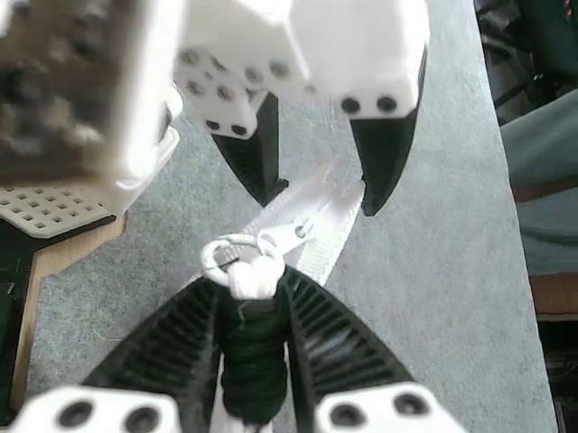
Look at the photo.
lens-to-surface at (x=478, y=250) distance: 20.0in.
lens-to-surface at (x=537, y=222) distance: 42.5in.
the surface at (x=275, y=235) depth (from camera): 5.7in.
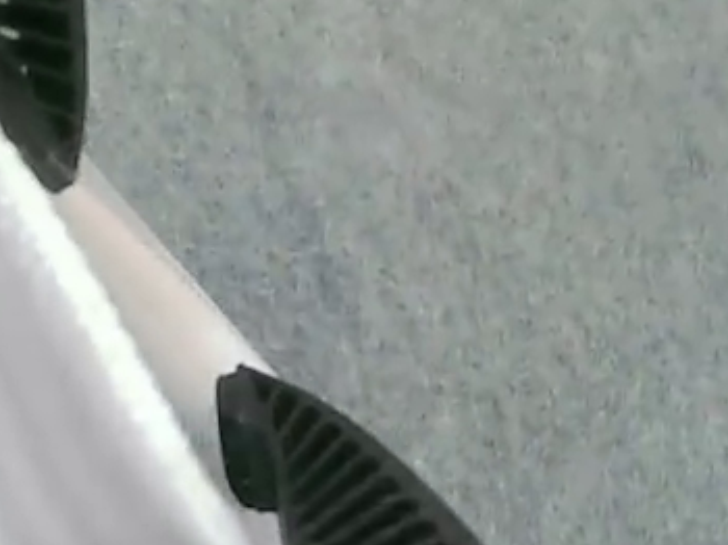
lens-to-surface at (x=602, y=217) distance: 17.0in.
lens-to-surface at (x=373, y=462) distance: 4.4in.
the surface at (x=616, y=157) depth (from camera): 17.5in.
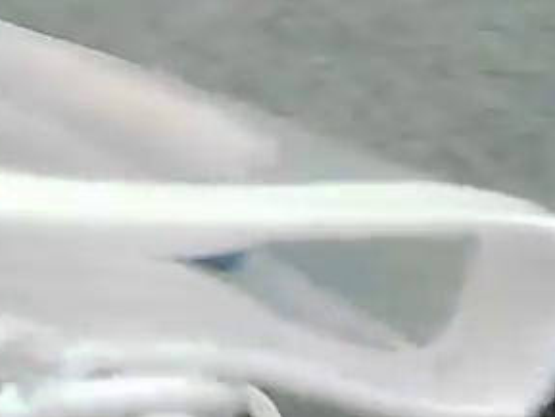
lens-to-surface at (x=275, y=52) distance: 13.3in.
lens-to-surface at (x=20, y=24) distance: 12.5in.
the surface at (x=352, y=2) depth (from camera): 13.9in.
